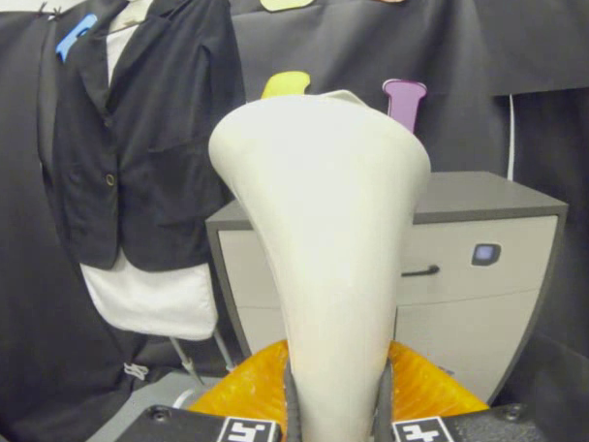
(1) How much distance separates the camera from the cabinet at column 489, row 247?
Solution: around 385 millimeters
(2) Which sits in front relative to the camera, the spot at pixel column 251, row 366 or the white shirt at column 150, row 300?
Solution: the spot at pixel column 251, row 366
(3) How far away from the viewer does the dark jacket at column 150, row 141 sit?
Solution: around 487 millimeters
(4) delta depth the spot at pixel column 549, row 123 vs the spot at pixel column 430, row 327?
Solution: around 161 millimeters
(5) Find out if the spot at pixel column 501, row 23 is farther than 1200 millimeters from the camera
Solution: no
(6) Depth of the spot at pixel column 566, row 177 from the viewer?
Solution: around 583 millimeters
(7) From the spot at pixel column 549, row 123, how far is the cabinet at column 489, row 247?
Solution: around 564 millimeters
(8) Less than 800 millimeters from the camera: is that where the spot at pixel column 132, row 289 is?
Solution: yes
